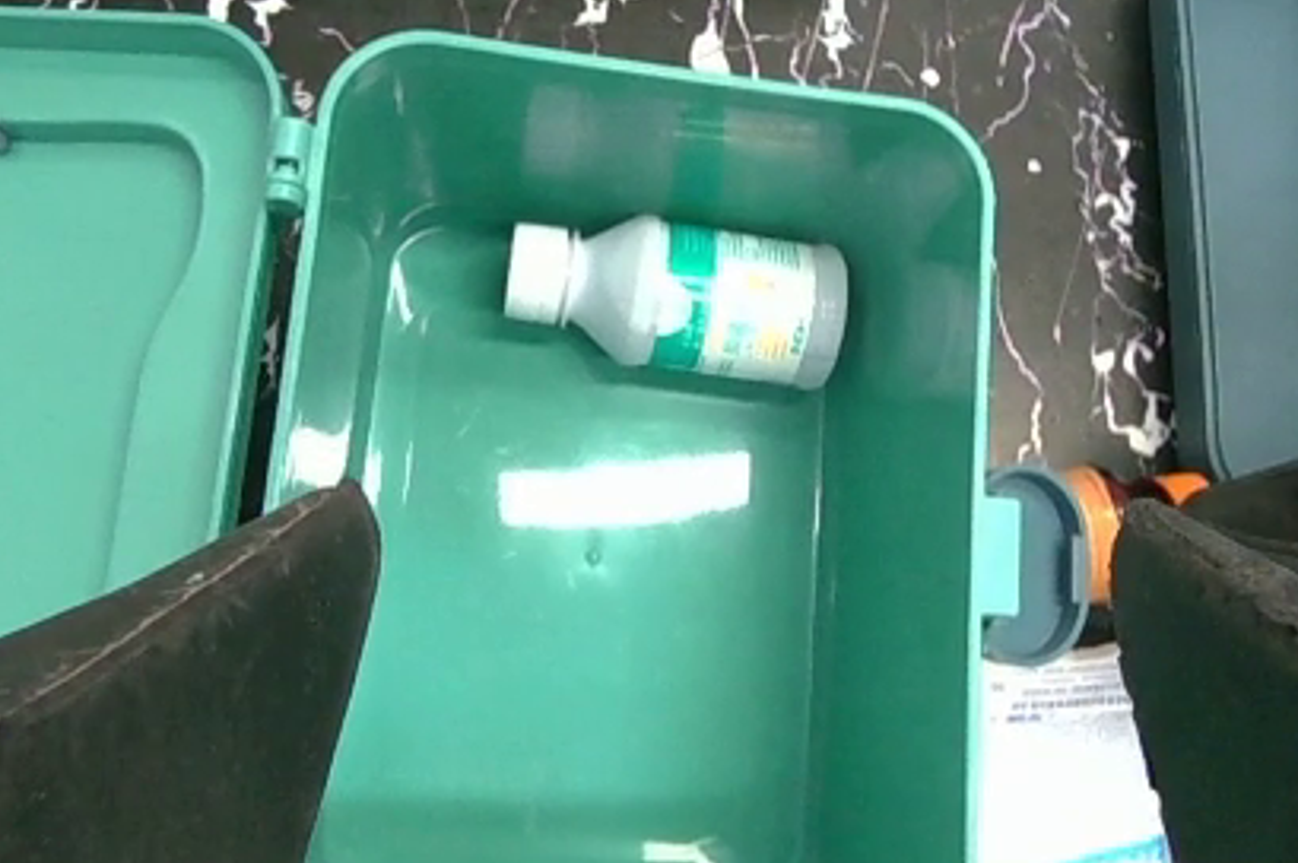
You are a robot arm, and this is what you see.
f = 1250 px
Query: Determine the physical width of the white bottle.
A. 4.1 centimetres B. 6.7 centimetres
Result: A.
Query: real length of the white bottle?
A. 2.9 centimetres B. 9.9 centimetres C. 5.4 centimetres D. 1.6 centimetres
Result: B.
Query: Camera distance of the white bottle?
A. 35.8 centimetres B. 23.3 centimetres
Result: A.
